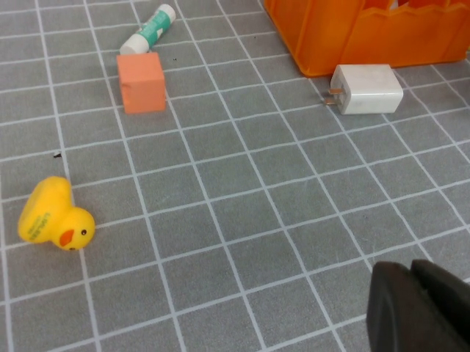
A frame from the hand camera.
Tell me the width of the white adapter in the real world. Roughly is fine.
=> approximately 3 inches
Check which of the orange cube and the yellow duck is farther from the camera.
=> the orange cube
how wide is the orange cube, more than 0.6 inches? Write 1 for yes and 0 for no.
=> 1
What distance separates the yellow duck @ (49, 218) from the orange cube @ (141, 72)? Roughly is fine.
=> approximately 6 inches
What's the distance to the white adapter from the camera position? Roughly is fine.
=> approximately 16 inches
